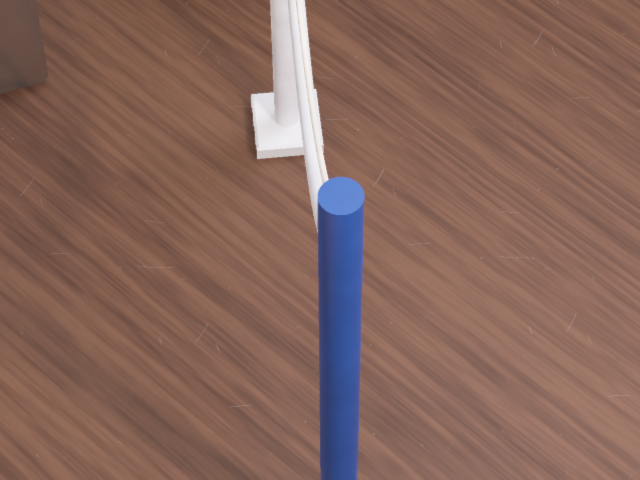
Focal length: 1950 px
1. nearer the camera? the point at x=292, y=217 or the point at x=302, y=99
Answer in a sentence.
Between the point at x=292, y=217 and the point at x=302, y=99, the lens is nearest to the point at x=302, y=99.
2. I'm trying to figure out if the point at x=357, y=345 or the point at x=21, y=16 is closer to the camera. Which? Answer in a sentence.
Of the point at x=357, y=345 and the point at x=21, y=16, the shallower in depth is the point at x=357, y=345.
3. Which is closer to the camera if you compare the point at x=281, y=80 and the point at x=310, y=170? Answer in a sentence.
When the point at x=281, y=80 and the point at x=310, y=170 are compared by distance to the camera, the closer is the point at x=310, y=170.
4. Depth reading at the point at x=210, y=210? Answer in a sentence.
The point at x=210, y=210 lies at roughly 1.54 meters from the camera.
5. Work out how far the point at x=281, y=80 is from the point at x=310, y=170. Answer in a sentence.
The estimated distance from the point at x=310, y=170 to the point at x=281, y=80 is 0.31 meters.
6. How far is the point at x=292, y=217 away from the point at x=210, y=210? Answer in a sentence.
The point at x=210, y=210 lies at a distance from the point at x=292, y=217 of about 0.07 meters.
